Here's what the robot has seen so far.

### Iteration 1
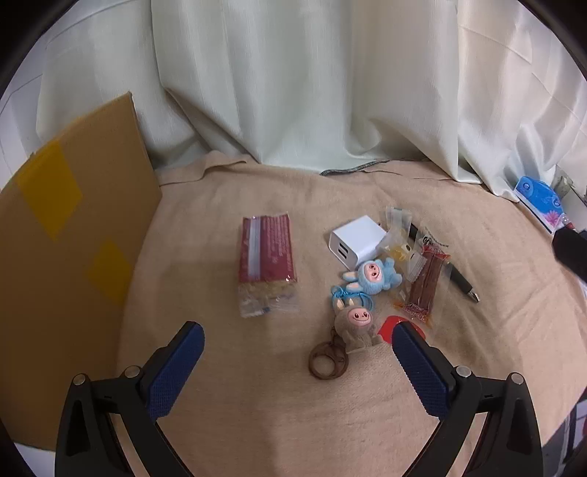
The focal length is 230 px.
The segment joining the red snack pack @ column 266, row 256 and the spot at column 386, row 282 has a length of 0.101 m.
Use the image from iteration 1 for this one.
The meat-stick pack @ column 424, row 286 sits 0.182 m from the camera.

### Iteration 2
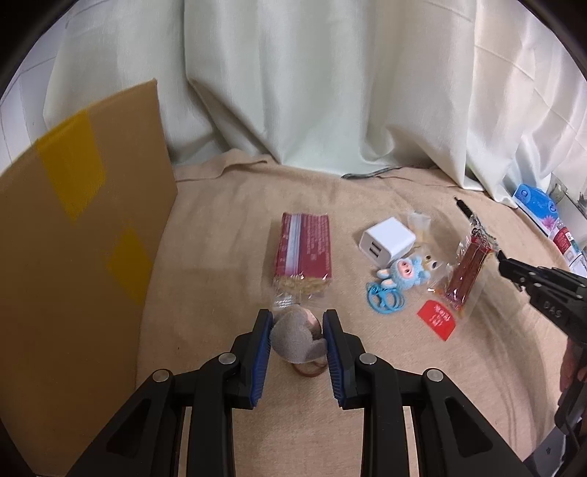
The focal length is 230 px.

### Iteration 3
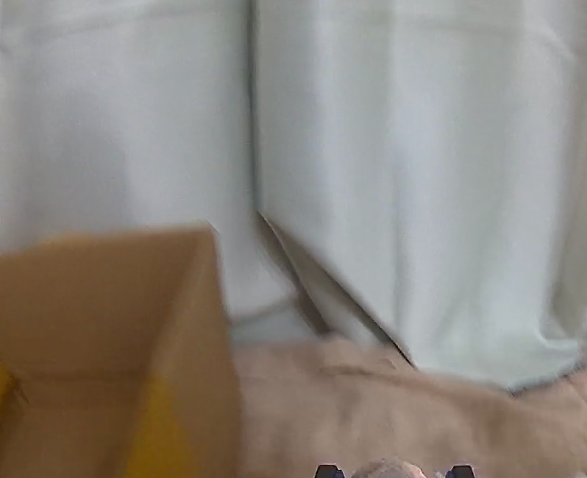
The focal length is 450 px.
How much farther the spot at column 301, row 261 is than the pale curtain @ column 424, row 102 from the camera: 0.063 m.
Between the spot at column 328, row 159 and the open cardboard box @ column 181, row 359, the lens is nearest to the open cardboard box @ column 181, row 359.
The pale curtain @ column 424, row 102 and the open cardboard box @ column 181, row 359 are 0.220 m apart.
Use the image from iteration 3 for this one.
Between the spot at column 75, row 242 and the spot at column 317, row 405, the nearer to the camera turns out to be the spot at column 75, row 242.
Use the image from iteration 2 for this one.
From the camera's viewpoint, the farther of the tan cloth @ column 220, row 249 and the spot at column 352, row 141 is the spot at column 352, row 141.

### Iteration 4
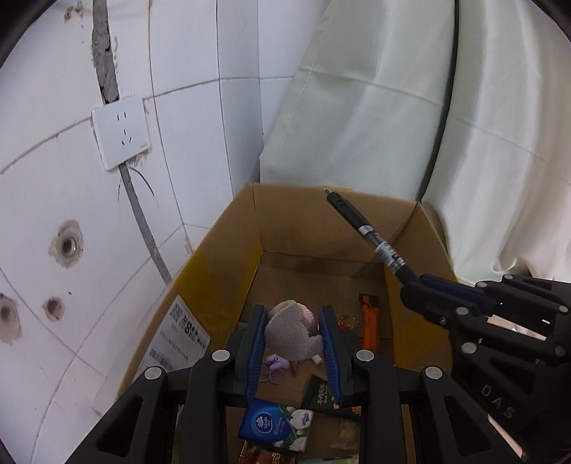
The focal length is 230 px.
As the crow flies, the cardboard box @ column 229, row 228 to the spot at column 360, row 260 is 0.214 m.
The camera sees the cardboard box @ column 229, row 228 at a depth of 0.274 m.

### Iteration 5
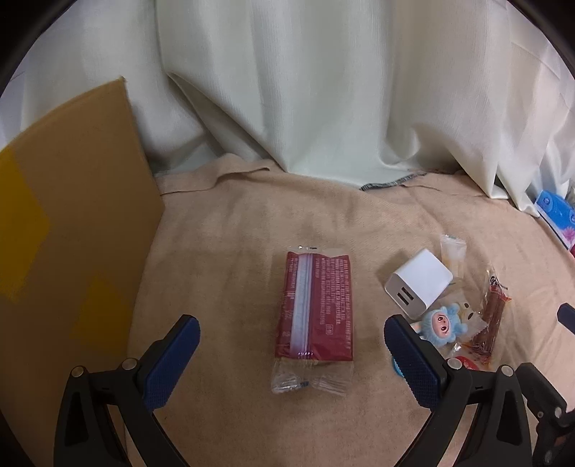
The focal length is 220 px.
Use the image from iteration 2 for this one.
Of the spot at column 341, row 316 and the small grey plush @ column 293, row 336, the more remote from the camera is the spot at column 341, row 316.
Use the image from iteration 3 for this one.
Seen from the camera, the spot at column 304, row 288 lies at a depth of 0.380 m.
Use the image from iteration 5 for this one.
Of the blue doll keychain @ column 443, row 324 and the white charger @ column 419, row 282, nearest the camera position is the blue doll keychain.
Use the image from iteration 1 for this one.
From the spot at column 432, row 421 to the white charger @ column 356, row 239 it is 0.172 m.
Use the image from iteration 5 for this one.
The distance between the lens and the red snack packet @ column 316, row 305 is 0.120 m.
